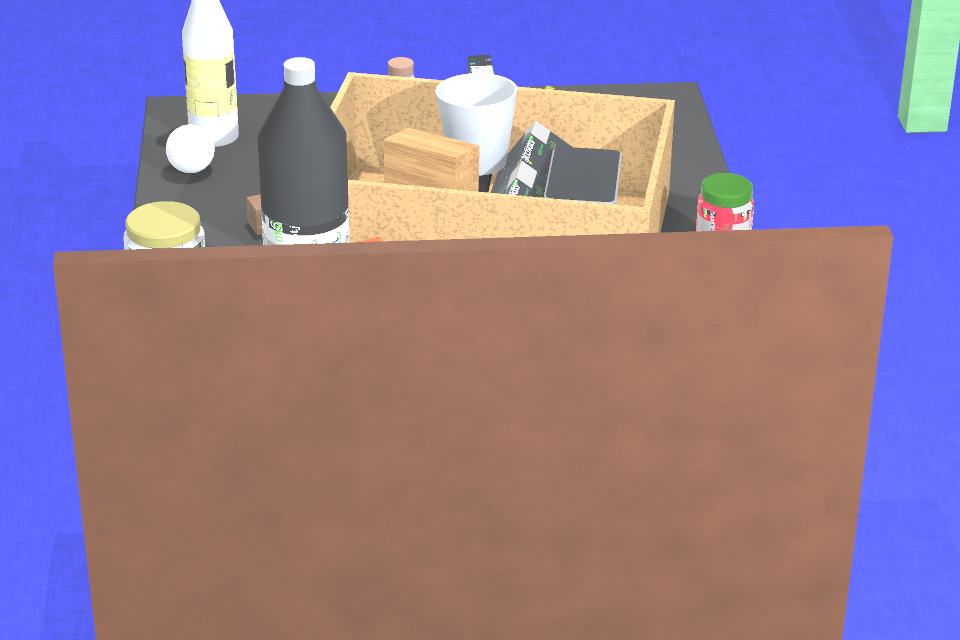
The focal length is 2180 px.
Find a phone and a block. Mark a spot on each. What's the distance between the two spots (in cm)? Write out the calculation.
Phone: pixel (584, 175), depth ≈ 237.3 cm
Block: pixel (430, 161), depth ≈ 238.1 cm
Difference in the image plane ≈ 16.9 cm
Depth difference = 238.1 − 237.3 = 0.8 cm
Distance = √(difference in the image plane² + depth difference²) = √(16.9² + 0.8²) = 16.9 cm
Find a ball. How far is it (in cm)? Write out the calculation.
Location: (190, 148)
Opposite edges: (166, 149), (213, 149)
Apparent span = 213 − 166 = 47 px
Actual span ≈ 5.4 cm
Depth = focal length × actual span ÷ apparent span = 2180 × 5.4 ÷ 47 = 250.5 cm
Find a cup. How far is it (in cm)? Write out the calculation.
Location: (479, 115)
Opposite edges: (441, 117), (511, 128)
Apparent span = √((511 − 441)² + (128 − 117)²) = 71 px
Actual span ≈ 7.9 cm
Depth = focal length × actual span ÷ apparent span = 2180 × 7.9 ÷ 71 = 242.6 cm
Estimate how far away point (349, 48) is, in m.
4.583
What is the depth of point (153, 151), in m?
2.616
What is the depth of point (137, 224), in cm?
226.6
